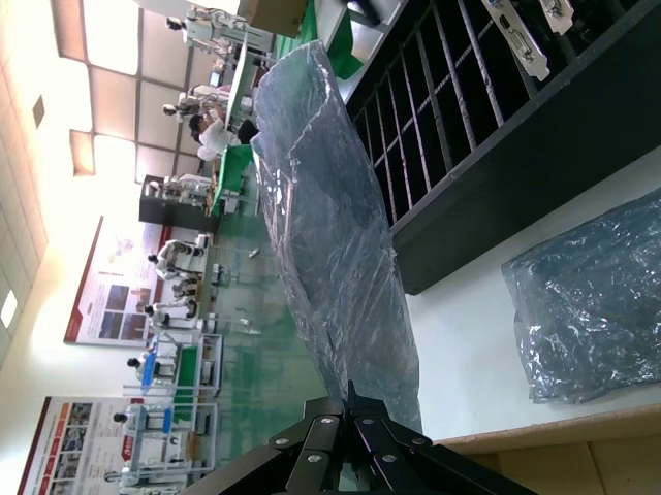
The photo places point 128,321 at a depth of 6.95 metres.
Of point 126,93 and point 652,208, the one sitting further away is point 126,93.
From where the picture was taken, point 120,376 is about 6.58 metres away.
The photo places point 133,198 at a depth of 7.85 metres.
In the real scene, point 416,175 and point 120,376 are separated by 7.33 metres, point to point.
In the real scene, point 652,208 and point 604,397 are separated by 0.18 metres, point to point.
